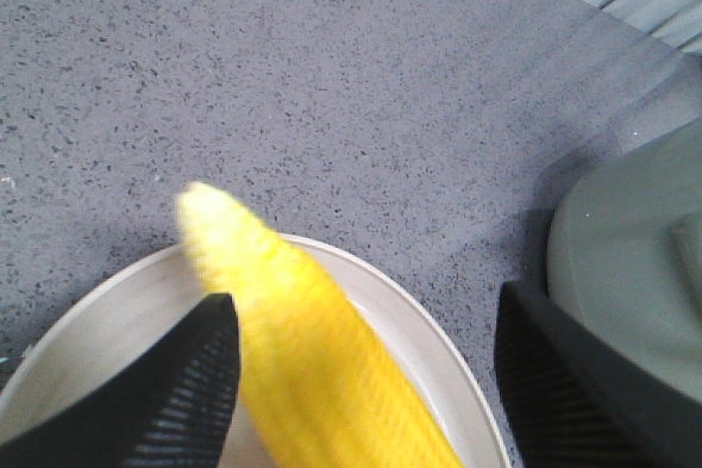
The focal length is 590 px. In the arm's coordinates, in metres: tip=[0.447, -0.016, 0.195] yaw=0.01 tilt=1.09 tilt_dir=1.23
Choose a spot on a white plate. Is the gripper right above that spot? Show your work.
White plate: at (131, 311)
Spot straight below the gripper: (161, 437)
Offset right in the image ≈ -0.024 m
Offset up in the image ≈ 0.032 m
Image right, in the arm's axes = (cos(yaw), sin(yaw)) = (cos(0.01), sin(0.01)) = (1.000, 0.010)
Image up, in the arm's axes = (-sin(yaw), cos(yaw)) = (-0.010, 1.000)
Move = offset right × image right + offset up × image up = -0.024 × (1.000, 0.010) + 0.032 × (-0.010, 1.000) = (-0.024, 0.032) m
Goal = tip + move = (0.447, -0.016) + (-0.024, 0.032) = (0.423, 0.016) m
Length of the move = √((-0.024)² + 0.032²) = 0.040 m
Lined up (within 0.02 m)? 0.040 ≥ 0.02, so no
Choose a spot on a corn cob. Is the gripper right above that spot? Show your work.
Corn cob: at (342, 422)
Spot straight below the gripper: (161, 437)
Offset right in the image ≈ 0.033 m
Offset up in the image ≈ -0.002 m
Image right, in the arm's axes = (cos(yaw), sin(yaw)) = (cos(0.01), sin(0.01)) = (1.000, 0.010)
Image up, in the arm's axes = (-sin(yaw), cos(yaw)) = (-0.010, 1.000)
Move = offset right × image right + offset up × image up = 0.033 × (1.000, 0.010) + (-0.002) × (-0.010, 1.000) = (0.033, -0.002) m
Goal = tip + move = (0.447, -0.016) + (0.033, -0.002) = (0.480, -0.018) m
Length of the move = √(0.033² + (-0.002)²) = 0.033 m
Lined up (within 0.02 m)? 0.033 ≥ 0.02, so no
